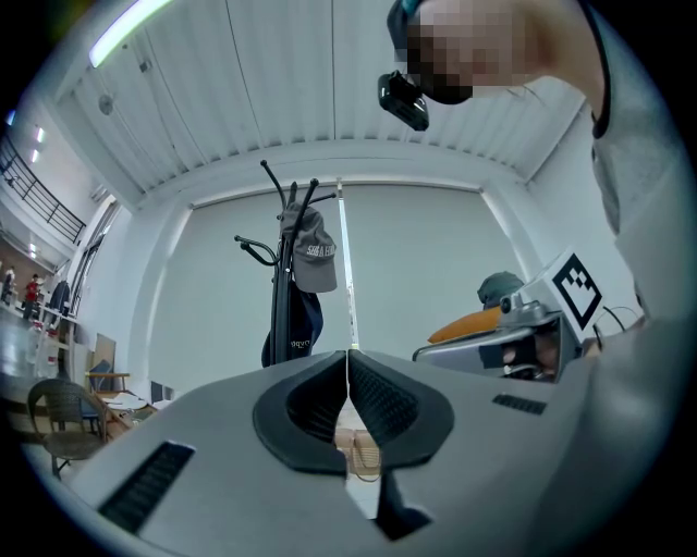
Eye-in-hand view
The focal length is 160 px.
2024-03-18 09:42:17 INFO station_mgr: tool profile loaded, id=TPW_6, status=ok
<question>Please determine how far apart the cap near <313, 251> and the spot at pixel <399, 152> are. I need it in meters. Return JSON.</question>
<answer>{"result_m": 1.58}</answer>
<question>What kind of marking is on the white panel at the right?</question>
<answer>Black-and-white square fiducial marker</answer>
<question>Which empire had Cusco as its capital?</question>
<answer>The Inca Empire</answer>
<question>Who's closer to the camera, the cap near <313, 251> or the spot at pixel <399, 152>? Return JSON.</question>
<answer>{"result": "cap near <313, 251>"}</answer>
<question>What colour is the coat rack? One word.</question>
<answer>Black</answer>
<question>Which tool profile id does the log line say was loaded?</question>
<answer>TPW_6</answer>
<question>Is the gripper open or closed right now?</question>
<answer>Closed, or nearly so</answer>
